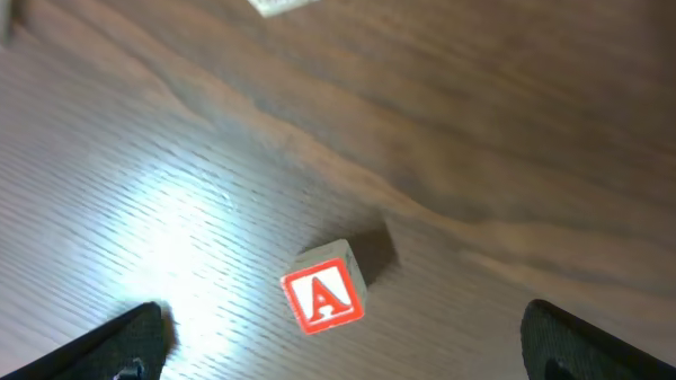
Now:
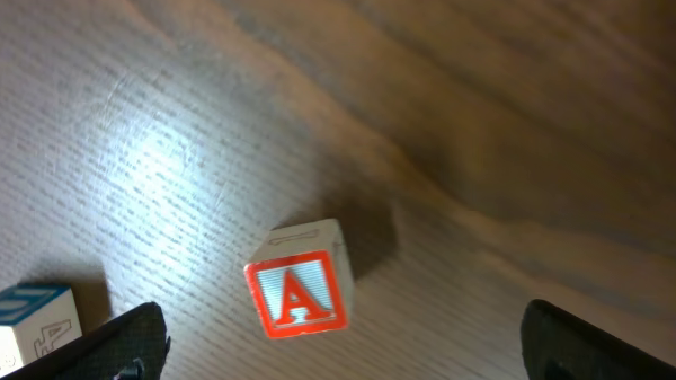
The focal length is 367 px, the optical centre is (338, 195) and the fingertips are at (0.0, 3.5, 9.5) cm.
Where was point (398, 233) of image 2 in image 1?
[394, 243]
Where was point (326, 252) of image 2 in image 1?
[340, 260]
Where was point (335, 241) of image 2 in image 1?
[347, 254]
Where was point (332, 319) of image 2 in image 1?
[351, 311]
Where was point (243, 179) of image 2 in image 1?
[272, 217]
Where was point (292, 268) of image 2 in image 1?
[316, 275]
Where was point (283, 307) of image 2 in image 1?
[313, 307]
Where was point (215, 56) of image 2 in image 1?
[243, 130]
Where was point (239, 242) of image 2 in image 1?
[273, 268]
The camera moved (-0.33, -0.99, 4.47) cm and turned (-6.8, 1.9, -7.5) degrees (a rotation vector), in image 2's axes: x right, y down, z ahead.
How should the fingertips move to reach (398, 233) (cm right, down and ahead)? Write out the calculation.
Same point in image 1: (394, 243)
Lens distortion: small
With the camera's turn undone = (394, 243) rotated by (6.8, -1.9, 7.5) degrees = (377, 205)
Parallax in y = 205 − 233 = -28 px
Pixels from centre = 205 − 195 = 10 px
Depth = (focal length × move down − pixels from centre × move ahead) / parallax = (367 × (-0.99) − 10 × 4.47) / (-28) = (-363.33 − 44.7) / (-28) = -408.03 / (-28) = 14.6 cm
Right of the camera = (x − centre x) × depth / focal length = (398 − 338) × 14.6 / 367 = 2.4 cm
Down from the camera = (y − centre y) × depth / focal length = (233 − 195) × 14.6 / 367 = 1.5 cm
From the fingertips = (right, down, depth) − fingertips = (2.4, 1.5, 14.6) − (0.0, 3.5, 9.5) = (2.4, -2.0, 5.1) cm
Between the fingers? no
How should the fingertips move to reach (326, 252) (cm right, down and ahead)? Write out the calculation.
Same point in image 1: (340, 260)
Lens distortion: small
With the camera's turn undone = (340, 260) rotated by (6.8, -1.9, 7.5) degrees = (322, 215)
Parallax in y = 215 − 252 = -37 px
Pixels from centre = 215 − 195 = 20 px
Depth = (focal length × move down − pixels from centre × move ahead) / parallax = (367 × (-0.99) − 20 × 4.47) / (-37) = (-363.33 − 89.4) / (-37) = -452.73 / (-37) = 12.2 cm
Right of the camera = (x − centre x) × depth / focal length = (326 − 338) × 12.2 / 367 = -0.4 cm
Down from the camera = (y − centre y) × depth / focal length = (252 − 195) × 12.2 / 367 = 1.9 cm
From the fingertips = (right, down, depth) − fingertips = (-0.4, 1.9, 12.2) − (0.0, 3.5, 9.5) = (-0.4, -1.6, 2.7) cm
Between the fingers? no
